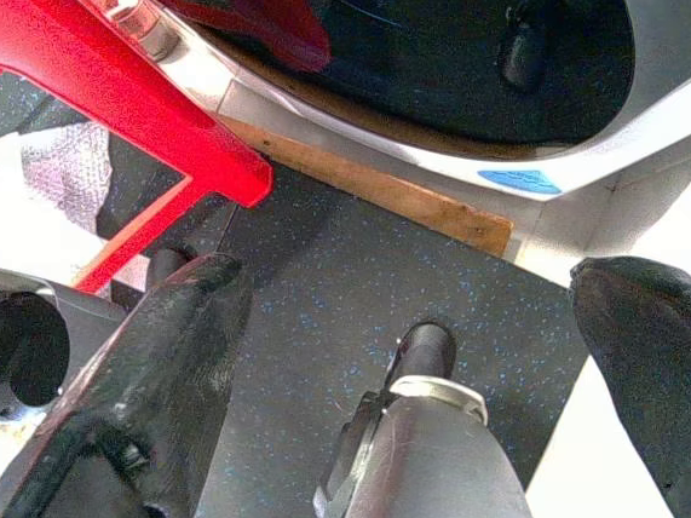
In three-dimensional space, how far apart are the wooden plinth at (430, 202) and pixel (153, 278)? Round it.
about 39 centimeters
Estimate depth: the floor at (344, 280). Round it.
about 63 centimeters
Estimate the distance from the camera to the wooden plinth at (430, 202). Round it.
about 69 centimeters
Find the depth of pixel (287, 145). Round it.
about 72 centimeters
I'm trying to figure out if pixel (208, 136) or pixel (153, 278) is closer to the camera. Which?
pixel (208, 136)
Which is closer: pixel (311, 424), pixel (530, 265)?
pixel (311, 424)
Which one is less deep in the scene, pixel (524, 183) or pixel (536, 241)?
pixel (524, 183)
